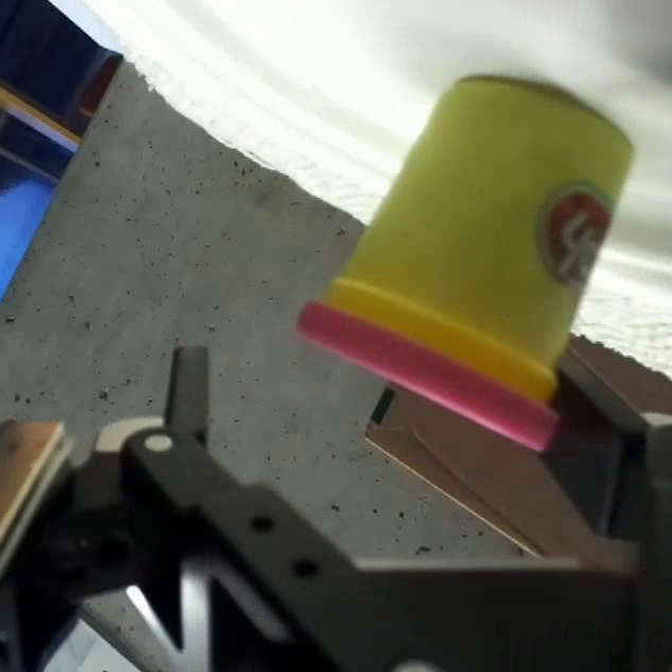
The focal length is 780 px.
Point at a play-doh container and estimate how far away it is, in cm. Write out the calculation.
Location: (477, 232)
Endpoints: (417, 393), (563, 92)
Apparent size = √((563 - 417)² + (393 - 92)²) = 335 px
Real size ≈ 5.8 cm
Distance = focal length × real size / apparent size = 780 × 5.8 / 335 = 13.5 cm
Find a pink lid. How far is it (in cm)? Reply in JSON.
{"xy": [428, 376], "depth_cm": 12.4}
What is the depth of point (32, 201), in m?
3.151
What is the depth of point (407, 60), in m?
0.151
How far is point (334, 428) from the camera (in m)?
0.790
